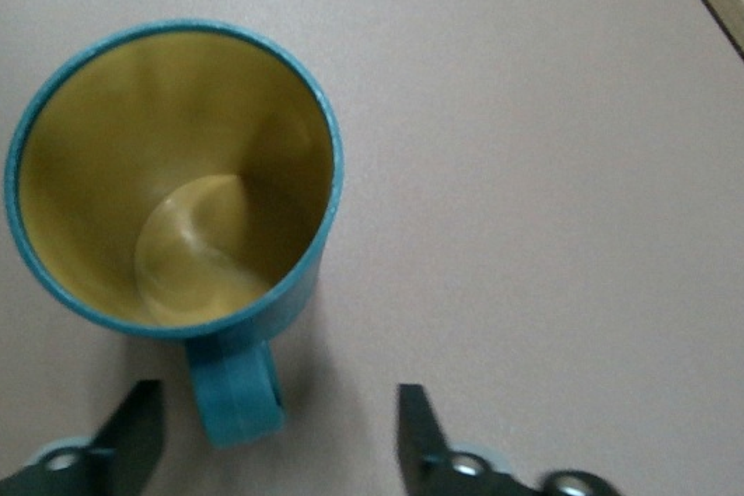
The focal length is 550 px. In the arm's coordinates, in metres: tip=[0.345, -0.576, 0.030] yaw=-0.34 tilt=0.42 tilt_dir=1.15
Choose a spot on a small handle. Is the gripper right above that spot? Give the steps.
Small handle: pixel (236, 394)
Spot straight below the gripper: (279, 424)
Gap right in the picture ≈ -0.008 m
Gap up in the picture ≈ 0.008 m
Picture right, in the arm's axes = (cos(yaw), sin(yaw)) = (cos(-0.34), sin(-0.34)) = (0.943, -0.333)
Picture up, in the arm's axes = (-sin(yaw), cos(yaw)) = (0.333, 0.943)
Move = gap right × picture right + gap up × picture up = -0.008 × (0.943, -0.333) + 0.008 × (0.333, 0.943) = (-0.005, 0.010) m
Target = tip + move = (0.345, -0.576) + (-0.005, 0.010) = (0.340, -0.566) m
Length of the move = √((-0.005)² + 0.010²) = 0.011 m
Lined up (within 0.02 m)? 0.011 < 0.02, so yes
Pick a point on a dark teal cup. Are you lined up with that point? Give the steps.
Dark teal cup: pixel (178, 178)
Spot straight below the gripper: (279, 424)
Gap right in the picture ≈ -0.041 m
Gap up in the picture ≈ 0.091 m
Picture right, in the arm's axes = (cos(yaw), sin(yaw)) = (cos(-0.34), sin(-0.34)) = (0.943, -0.333)
Picture up, in the arm's axes = (-sin(yaw), cos(yaw)) = (0.333, 0.943)
Move = gap right × picture right + gap up × picture up = -0.041 × (0.943, -0.333) + 0.091 × (0.333, 0.943) = (-0.008, 0.099) m
Target = tip + move = (0.345, -0.576) + (-0.008, 0.099) = (0.337, -0.477) m
Length of the move = √((-0.008)² + 0.099²) = 0.099 m
Lined up (within 0.02 m)? 0.099 ≥ 0.02, so no
